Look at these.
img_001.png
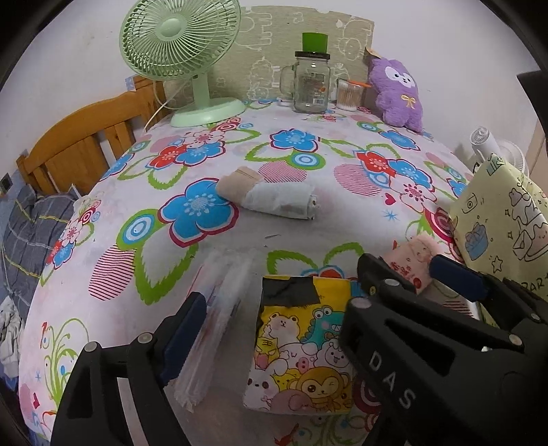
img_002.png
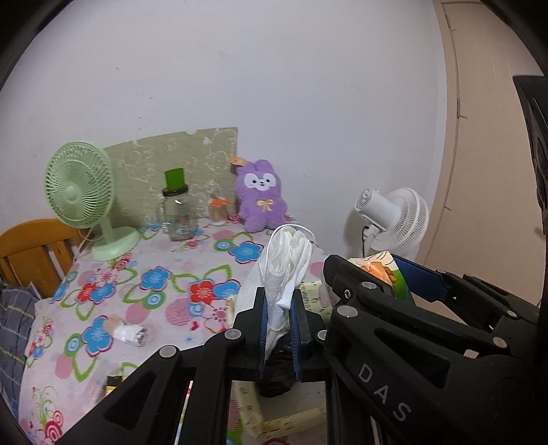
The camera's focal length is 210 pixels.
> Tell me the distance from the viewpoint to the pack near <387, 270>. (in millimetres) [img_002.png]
About 123 millimeters.
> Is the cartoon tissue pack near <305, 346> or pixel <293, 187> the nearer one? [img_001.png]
The cartoon tissue pack near <305, 346>.
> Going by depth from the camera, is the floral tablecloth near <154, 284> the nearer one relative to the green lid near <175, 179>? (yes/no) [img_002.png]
Yes.
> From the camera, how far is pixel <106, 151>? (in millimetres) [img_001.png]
About 496 millimeters.
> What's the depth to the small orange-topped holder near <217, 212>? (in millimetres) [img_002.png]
About 585 millimeters.
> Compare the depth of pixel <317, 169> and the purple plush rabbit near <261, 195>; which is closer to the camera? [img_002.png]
The purple plush rabbit near <261, 195>.
